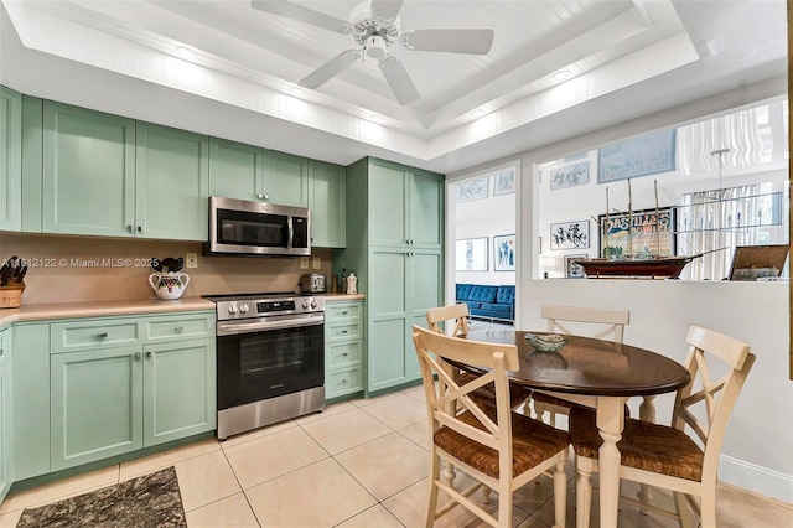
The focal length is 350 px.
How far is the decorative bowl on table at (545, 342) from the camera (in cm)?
171.8
